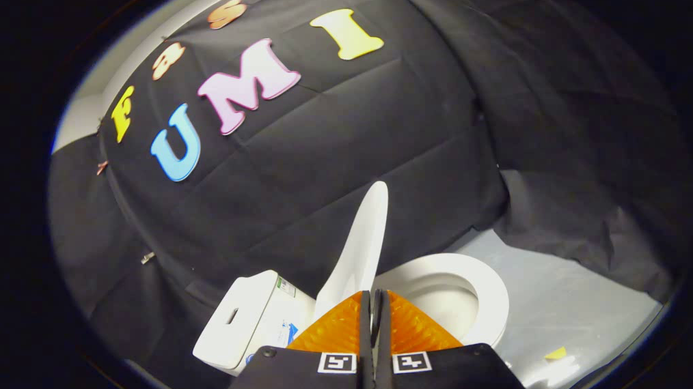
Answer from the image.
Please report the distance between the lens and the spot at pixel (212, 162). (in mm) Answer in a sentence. The image puts the spot at pixel (212, 162) at a depth of 738 mm.
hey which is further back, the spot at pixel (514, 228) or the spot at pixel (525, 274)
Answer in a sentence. Comparing the spot at pixel (514, 228) with the spot at pixel (525, 274), the object at greater depth is the spot at pixel (514, 228).
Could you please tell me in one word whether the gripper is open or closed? Closed
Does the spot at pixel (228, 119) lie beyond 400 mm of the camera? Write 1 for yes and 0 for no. 1
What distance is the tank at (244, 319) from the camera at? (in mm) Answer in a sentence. The tank at (244, 319) appears at a camera distance of 372 mm.
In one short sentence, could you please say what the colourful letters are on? The colourful letters are on a black sheet hanging in the background.
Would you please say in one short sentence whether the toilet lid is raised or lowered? The toilet lid is raised.
